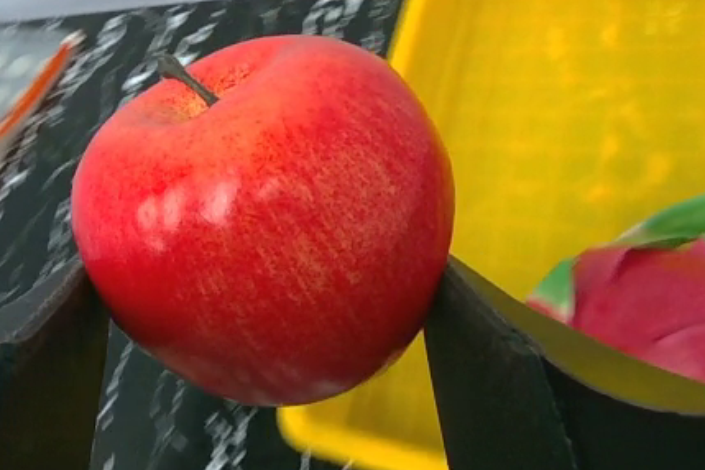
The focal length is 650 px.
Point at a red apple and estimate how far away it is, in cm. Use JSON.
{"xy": [267, 216], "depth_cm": 10.3}
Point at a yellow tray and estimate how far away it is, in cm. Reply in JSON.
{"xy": [566, 43], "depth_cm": 43.1}
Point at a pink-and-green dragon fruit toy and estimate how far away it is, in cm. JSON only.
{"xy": [674, 294], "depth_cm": 23.8}
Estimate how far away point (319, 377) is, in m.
0.115
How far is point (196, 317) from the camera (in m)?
0.108
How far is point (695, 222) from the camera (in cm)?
30.1
